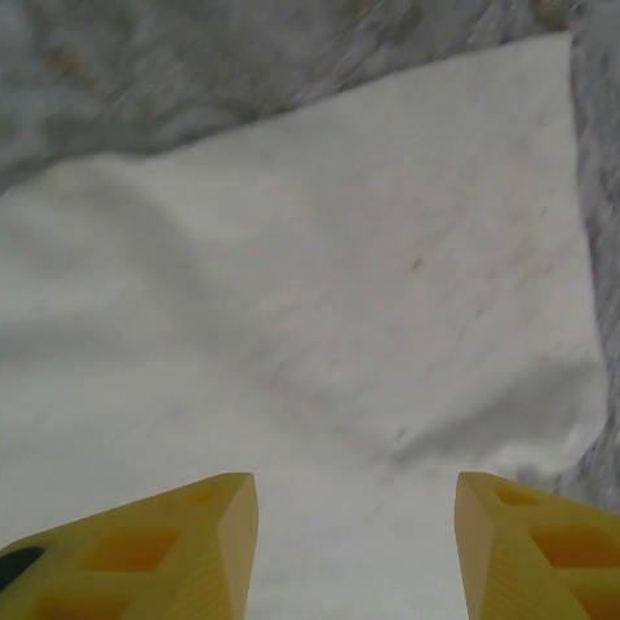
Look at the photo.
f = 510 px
Q: How far do the fingertips need to slide left or right to match up with the white cloth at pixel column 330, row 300? I need it in cm. A rough figure will do. Digits only. Use signs: + is right.
A: -1
Q: how far forward must the claw go to be level with the white cloth
I need it in cm. A rough figure will do. Digits only.
A: 11
